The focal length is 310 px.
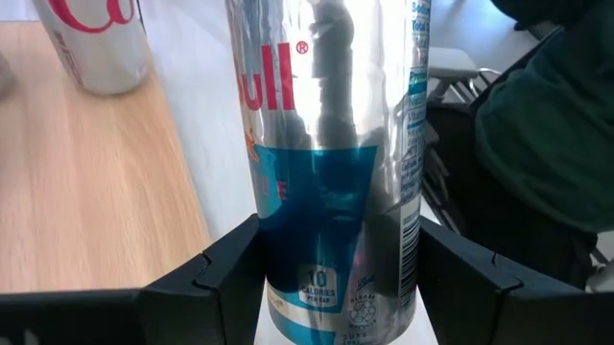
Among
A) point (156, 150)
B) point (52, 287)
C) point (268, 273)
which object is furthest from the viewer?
point (156, 150)

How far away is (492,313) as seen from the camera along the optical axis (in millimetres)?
63

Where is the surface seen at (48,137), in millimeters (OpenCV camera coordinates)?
(-226, -33, 265)

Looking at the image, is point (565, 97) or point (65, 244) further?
point (565, 97)

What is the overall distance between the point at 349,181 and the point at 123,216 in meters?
0.242

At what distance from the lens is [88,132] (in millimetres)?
280

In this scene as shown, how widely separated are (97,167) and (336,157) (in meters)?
0.271

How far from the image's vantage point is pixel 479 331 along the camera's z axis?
0.220ft

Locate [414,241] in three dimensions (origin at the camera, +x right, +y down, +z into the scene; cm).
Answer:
(3.0, 1.9, 8.8)

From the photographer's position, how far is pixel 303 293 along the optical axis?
0.084 meters

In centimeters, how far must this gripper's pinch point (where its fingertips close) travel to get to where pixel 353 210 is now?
3.6

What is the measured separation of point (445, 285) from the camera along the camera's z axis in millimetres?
80

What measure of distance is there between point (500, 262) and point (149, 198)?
0.267 meters

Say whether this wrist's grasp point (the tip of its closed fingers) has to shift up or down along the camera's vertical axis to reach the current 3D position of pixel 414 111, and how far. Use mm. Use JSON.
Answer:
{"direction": "up", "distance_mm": 34}

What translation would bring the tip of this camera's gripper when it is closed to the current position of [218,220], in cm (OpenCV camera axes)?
(-9.9, 2.5, 19.2)

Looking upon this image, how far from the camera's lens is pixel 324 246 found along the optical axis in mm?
78

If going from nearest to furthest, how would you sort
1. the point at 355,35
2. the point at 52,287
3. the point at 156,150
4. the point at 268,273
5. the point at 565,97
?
the point at 355,35 → the point at 268,273 → the point at 52,287 → the point at 156,150 → the point at 565,97

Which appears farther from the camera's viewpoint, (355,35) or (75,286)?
(75,286)

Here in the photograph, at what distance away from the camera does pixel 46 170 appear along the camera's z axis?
25.1cm

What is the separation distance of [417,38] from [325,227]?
0.161 ft

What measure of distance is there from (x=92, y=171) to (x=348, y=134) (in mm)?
273

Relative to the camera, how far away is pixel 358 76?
6.7cm

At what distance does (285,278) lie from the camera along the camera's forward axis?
85mm

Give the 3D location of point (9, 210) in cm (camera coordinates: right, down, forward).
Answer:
(-22.3, 2.6, 22.8)

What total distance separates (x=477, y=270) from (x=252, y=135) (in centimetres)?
6.1

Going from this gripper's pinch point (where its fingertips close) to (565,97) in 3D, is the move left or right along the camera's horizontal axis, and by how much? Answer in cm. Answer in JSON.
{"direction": "right", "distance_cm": 42.0}

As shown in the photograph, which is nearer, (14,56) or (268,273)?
(268,273)
